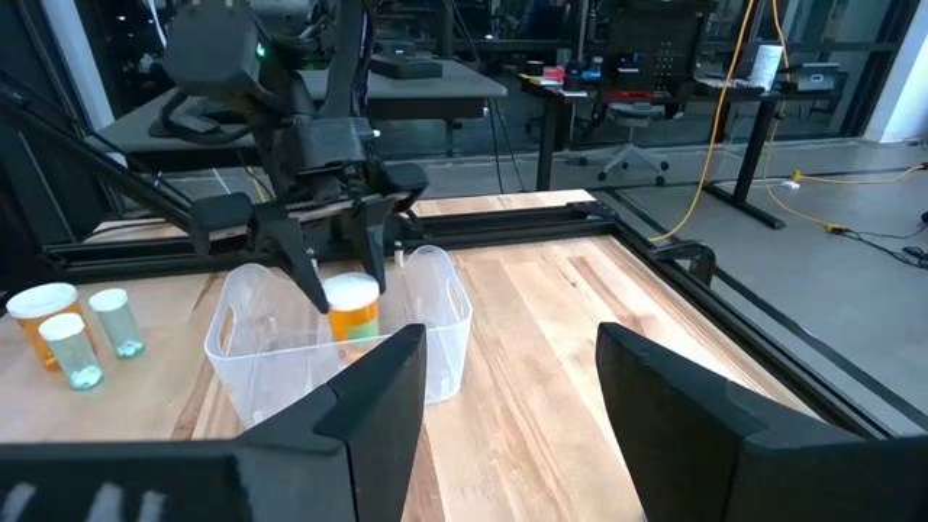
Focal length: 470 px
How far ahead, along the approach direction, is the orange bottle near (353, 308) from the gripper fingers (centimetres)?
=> 21.3 centimetres.
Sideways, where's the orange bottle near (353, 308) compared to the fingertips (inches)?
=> 3.9 inches left.
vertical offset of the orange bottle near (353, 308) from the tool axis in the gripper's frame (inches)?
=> 3.8 inches down.
